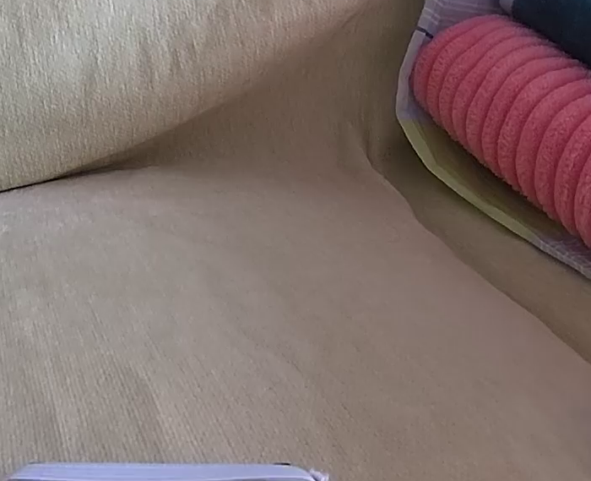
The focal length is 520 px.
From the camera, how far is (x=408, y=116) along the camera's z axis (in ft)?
1.48

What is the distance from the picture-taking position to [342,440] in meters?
0.18

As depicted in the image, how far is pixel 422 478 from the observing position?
6.41 inches

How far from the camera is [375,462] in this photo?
0.554 feet

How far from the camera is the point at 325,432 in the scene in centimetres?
18.0

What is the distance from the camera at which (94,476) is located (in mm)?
111

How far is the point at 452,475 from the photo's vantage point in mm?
165

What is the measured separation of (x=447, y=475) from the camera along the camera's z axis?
16.5cm
